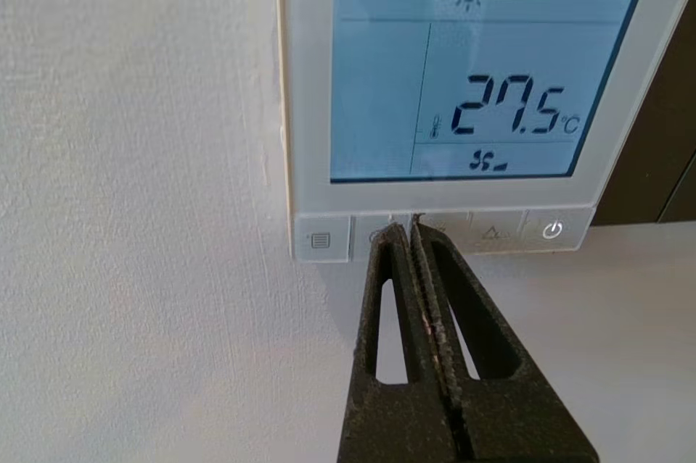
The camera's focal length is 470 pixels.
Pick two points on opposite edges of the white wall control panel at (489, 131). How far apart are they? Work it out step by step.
Physical span ~ 8.8 cm
Edges: (286, 131), (629, 131)
Span in pixels = 629 - 286 = 343 px
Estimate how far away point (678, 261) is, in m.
0.175
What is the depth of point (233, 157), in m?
0.130
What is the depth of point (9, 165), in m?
0.124
